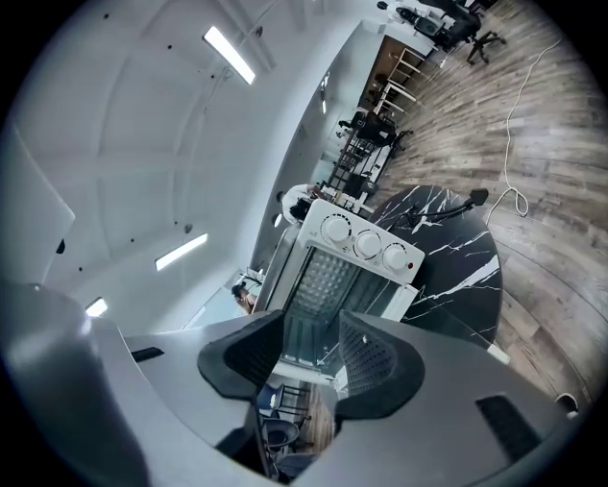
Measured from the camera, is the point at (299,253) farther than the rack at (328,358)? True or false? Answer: False.
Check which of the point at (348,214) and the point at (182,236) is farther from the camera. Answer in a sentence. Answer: Ranking the point at (348,214) and the point at (182,236) by depth, the farther comes out as the point at (182,236).
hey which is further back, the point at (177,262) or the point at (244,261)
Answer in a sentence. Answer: Checking the point at (177,262) against the point at (244,261), the farther from the camera turns out to be the point at (244,261).
